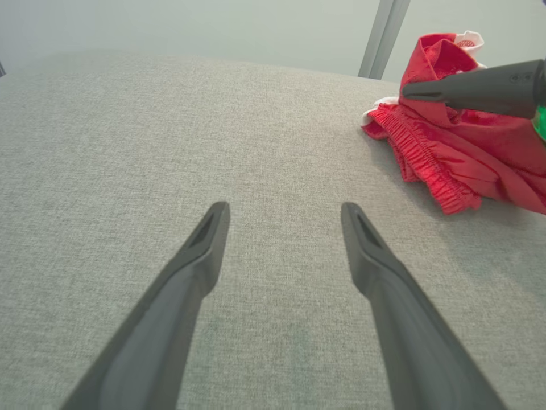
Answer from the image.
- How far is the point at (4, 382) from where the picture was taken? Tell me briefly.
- Around 125 millimetres.
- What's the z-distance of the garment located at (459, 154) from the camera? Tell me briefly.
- Roughly 192 millimetres.
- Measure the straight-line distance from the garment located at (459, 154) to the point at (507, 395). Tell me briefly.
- Roughly 149 millimetres.
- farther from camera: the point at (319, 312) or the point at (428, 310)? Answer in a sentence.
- That's the point at (319, 312).
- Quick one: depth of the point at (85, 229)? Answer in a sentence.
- I'd say 176 millimetres.
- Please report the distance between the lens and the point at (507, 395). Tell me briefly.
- 144 millimetres from the camera.
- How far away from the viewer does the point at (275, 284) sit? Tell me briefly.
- Maybe 166 millimetres.
